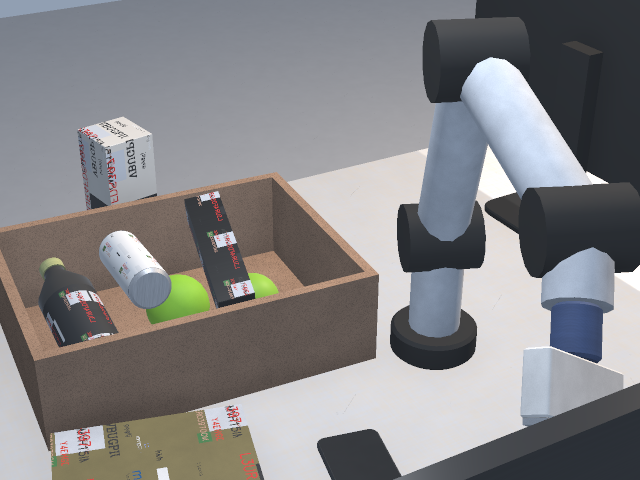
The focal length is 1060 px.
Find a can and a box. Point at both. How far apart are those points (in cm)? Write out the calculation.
Can: pixel (135, 270), depth ≈ 124.0 cm
Box: pixel (218, 250), depth ≈ 128.8 cm
Gap across the image ≈ 9.6 cm
Depth gap = 128.8 - 124.0 = 4.8 cm
Distance = sqrt(gap across the image^2 + depth gap^2) = sqrt(9.6^2 + 4.8^2) = 10.7 cm
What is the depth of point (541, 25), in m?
1.522
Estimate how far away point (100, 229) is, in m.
1.375
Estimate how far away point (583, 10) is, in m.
1.442
